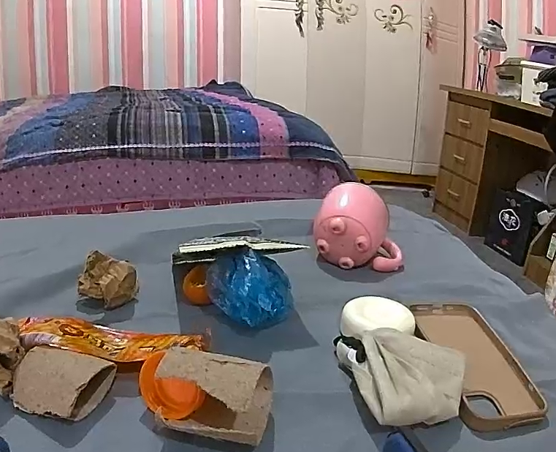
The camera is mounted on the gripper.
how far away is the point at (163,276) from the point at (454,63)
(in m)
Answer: 3.053
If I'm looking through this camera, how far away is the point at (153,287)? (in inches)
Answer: 15.1
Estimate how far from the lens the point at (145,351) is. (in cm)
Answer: 27.9
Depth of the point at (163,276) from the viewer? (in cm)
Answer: 40.4
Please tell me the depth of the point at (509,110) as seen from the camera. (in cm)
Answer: 196.4
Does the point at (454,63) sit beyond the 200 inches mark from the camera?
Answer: No
